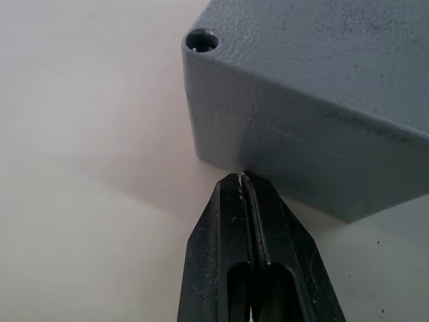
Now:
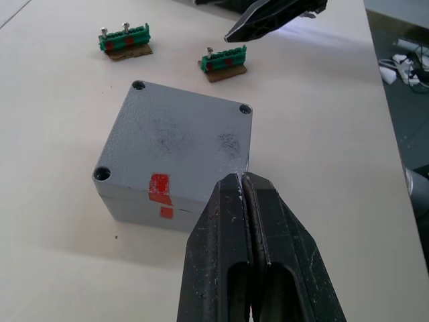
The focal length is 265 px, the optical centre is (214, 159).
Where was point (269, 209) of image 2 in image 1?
on the gripper
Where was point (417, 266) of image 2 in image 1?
out of view
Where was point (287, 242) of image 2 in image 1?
on the gripper
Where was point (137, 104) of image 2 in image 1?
out of view
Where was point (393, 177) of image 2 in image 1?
out of view
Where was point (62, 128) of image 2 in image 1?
[172, 12]
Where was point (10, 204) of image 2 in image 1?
[104, 90]
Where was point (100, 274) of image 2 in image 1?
hidden
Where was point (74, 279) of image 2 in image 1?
[174, 201]
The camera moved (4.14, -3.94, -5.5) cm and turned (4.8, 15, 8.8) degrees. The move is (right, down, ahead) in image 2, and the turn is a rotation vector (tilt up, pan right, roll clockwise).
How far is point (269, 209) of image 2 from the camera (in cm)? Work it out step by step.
In image 1: it moves with the camera, so can't triangulate
Estimated depth ≈ 7.1 cm
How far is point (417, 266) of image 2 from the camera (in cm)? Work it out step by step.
In image 1: out of view, so can't triangulate
Estimated depth ≈ 18.8 cm
